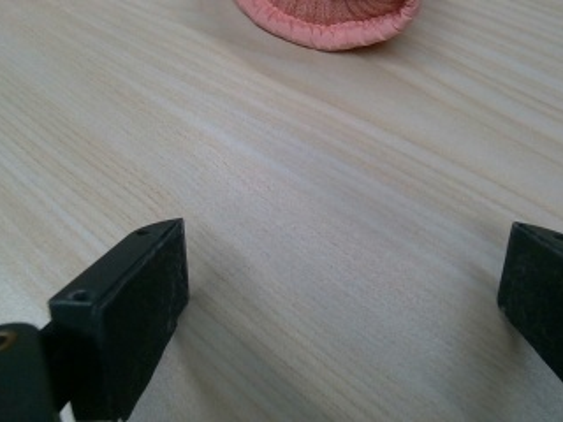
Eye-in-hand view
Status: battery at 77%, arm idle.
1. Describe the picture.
Two black gripper jaws are spread over a pale wood-grain surface, with part of a pink fabric item with a stitched edge at the top.
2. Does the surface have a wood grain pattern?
Yes, the surface has a light wood grain pattern.
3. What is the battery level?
77%
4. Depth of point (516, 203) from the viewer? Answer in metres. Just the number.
0.113
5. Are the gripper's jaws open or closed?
The gripper's jaws are open, with a wide gap between them.
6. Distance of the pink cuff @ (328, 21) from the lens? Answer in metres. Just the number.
0.144
